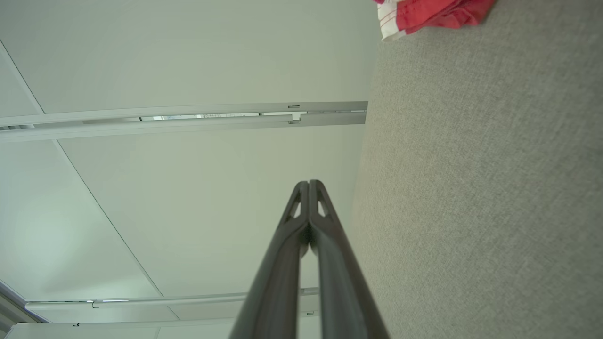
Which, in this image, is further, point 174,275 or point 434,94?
point 174,275

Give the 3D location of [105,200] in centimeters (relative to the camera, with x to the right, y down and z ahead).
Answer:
(-70.5, 10.8, 80.9)

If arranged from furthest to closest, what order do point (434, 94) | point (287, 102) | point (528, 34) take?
1. point (287, 102)
2. point (434, 94)
3. point (528, 34)

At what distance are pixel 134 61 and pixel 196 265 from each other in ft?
2.79

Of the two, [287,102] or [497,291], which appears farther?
[287,102]

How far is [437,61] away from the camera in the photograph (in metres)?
0.19

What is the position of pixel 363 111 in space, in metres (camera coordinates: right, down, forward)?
(0.192, -0.182, 0.729)

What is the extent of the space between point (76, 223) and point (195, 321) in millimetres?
829

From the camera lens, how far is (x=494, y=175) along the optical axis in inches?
5.69

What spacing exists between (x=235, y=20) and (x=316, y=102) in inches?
11.91

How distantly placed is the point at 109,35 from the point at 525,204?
845 mm

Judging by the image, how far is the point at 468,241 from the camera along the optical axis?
0.550 feet

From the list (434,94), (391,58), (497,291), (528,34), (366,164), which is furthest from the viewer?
(366,164)

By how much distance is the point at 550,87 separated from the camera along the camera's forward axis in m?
0.11

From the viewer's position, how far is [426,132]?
0.701 feet

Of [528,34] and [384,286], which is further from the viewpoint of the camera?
[384,286]

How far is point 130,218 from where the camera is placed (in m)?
0.86

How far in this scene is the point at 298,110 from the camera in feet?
2.33

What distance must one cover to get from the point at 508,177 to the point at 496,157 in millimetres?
14

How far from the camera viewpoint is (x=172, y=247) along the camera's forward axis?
0.96 m

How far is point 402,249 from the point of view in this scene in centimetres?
26.5

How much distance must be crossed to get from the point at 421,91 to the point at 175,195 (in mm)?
847

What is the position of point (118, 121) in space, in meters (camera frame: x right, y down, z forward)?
(-0.550, -0.147, 0.680)
